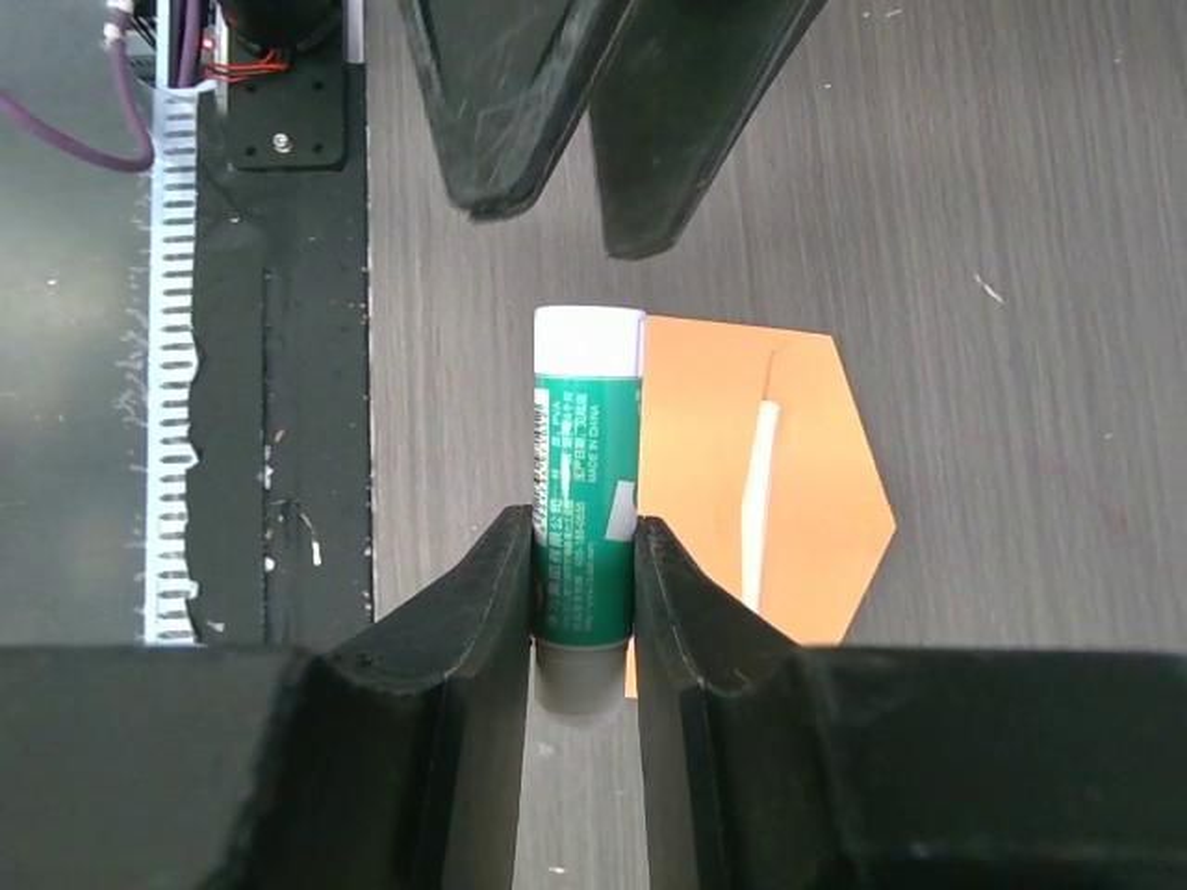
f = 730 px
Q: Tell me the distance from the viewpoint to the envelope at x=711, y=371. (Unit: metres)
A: approximately 0.425 m
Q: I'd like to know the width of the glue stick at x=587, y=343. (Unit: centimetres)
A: approximately 1.8 cm
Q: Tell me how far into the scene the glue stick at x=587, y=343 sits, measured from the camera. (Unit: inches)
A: approximately 4.7 in
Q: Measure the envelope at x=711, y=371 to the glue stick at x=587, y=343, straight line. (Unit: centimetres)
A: approximately 31.3 cm
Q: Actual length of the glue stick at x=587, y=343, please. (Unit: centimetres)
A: approximately 7.5 cm
